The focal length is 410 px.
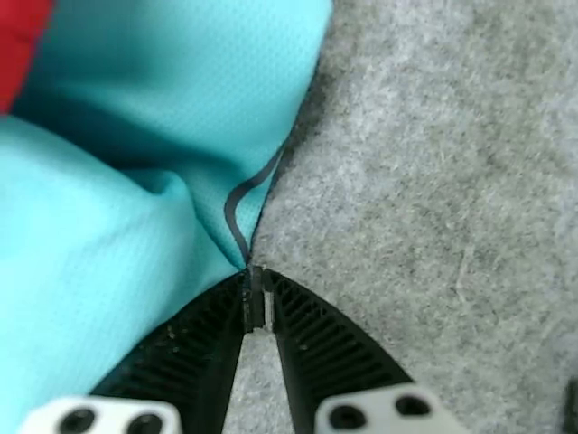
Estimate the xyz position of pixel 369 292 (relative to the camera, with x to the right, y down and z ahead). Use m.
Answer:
(0.029, 0.026, 0.130)

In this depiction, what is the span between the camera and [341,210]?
0.126m

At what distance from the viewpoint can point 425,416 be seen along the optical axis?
0.073 m

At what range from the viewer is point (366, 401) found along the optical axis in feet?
0.248

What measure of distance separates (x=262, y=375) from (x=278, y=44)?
0.101 m

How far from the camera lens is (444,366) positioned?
135mm

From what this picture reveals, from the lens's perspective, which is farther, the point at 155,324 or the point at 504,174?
the point at 504,174

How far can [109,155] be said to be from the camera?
0.104 meters

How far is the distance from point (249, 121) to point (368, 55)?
0.043 m

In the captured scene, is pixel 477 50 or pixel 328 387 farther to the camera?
pixel 477 50

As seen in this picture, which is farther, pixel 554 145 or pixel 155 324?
pixel 554 145

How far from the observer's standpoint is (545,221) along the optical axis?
12.8cm

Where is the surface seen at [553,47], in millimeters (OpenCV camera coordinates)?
(81, -48, 120)

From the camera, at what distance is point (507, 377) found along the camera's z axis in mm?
137

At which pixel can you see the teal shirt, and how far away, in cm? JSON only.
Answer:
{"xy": [136, 136], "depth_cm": 10.1}

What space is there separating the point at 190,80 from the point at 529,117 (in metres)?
0.099

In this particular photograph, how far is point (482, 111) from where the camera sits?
122 mm

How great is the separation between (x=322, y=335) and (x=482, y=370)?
0.074 m
